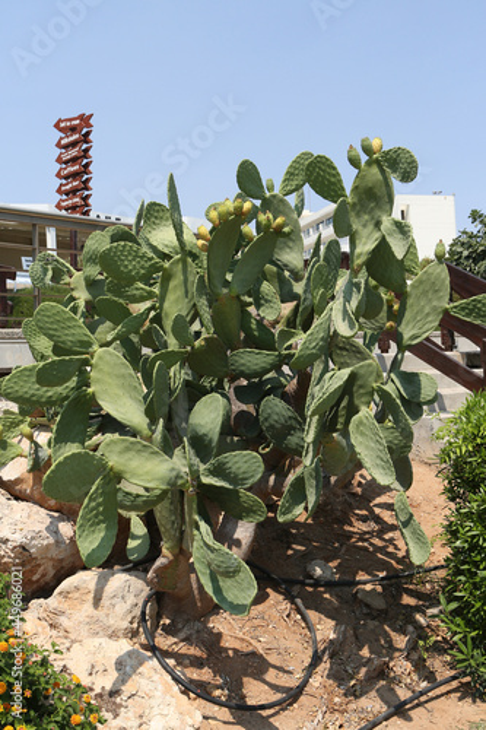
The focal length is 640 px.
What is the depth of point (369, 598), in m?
3.076
